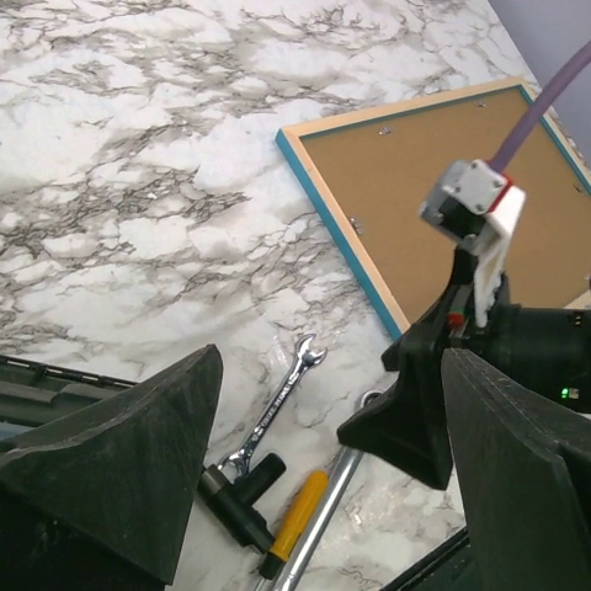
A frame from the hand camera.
What is the distance between the camera and the screwdriver?
Options: 187.6 centimetres | 85.9 centimetres | 39.4 centimetres
Answer:
39.4 centimetres
Relative to my fingertips, how far to the side is the screwdriver?
Options: left 2.9 centimetres | right 2.9 centimetres
Answer:
left 2.9 centimetres
